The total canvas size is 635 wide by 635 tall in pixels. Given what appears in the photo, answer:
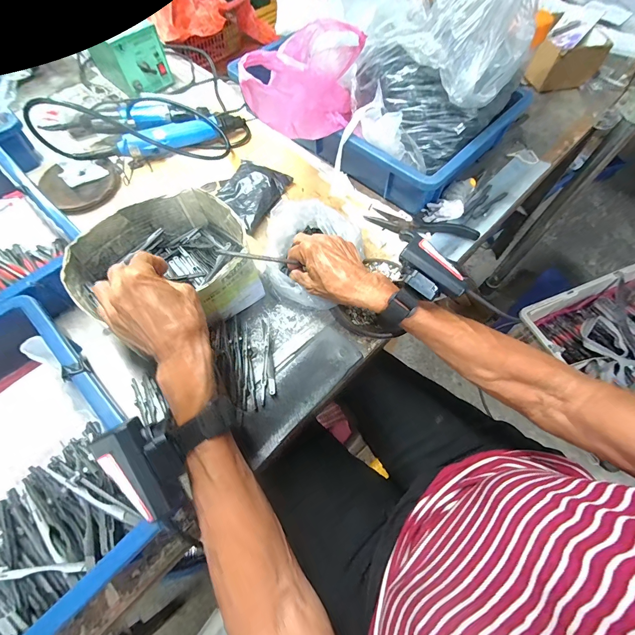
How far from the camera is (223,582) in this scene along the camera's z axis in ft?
0.72

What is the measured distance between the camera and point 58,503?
28.1 cm

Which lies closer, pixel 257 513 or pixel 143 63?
pixel 257 513

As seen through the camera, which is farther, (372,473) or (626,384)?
(626,384)

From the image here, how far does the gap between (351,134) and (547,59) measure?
458 mm

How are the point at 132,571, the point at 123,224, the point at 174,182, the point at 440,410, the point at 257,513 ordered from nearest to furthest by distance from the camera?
the point at 257,513 → the point at 132,571 → the point at 123,224 → the point at 440,410 → the point at 174,182

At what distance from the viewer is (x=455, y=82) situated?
0.40 metres

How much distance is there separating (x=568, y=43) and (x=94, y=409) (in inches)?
39.04

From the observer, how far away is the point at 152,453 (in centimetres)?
21.9

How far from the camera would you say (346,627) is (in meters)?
0.34

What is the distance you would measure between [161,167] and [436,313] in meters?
0.51

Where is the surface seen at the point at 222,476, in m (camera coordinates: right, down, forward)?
(-0.069, 0.115, 0.235)

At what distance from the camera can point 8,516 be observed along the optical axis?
26.8cm

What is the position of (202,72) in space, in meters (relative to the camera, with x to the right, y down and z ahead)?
(-0.238, -0.507, 0.670)

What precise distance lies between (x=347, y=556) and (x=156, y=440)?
0.960 feet

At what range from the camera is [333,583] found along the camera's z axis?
0.37 m

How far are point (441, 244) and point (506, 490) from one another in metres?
0.31

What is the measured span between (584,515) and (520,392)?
10.2cm

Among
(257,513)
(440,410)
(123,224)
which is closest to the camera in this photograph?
(257,513)

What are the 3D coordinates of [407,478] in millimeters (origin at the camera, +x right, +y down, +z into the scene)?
(123, 220, 442)

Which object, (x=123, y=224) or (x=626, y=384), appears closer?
(x=123, y=224)

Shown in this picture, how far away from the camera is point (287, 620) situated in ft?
0.71

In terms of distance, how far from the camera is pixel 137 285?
24.8 cm
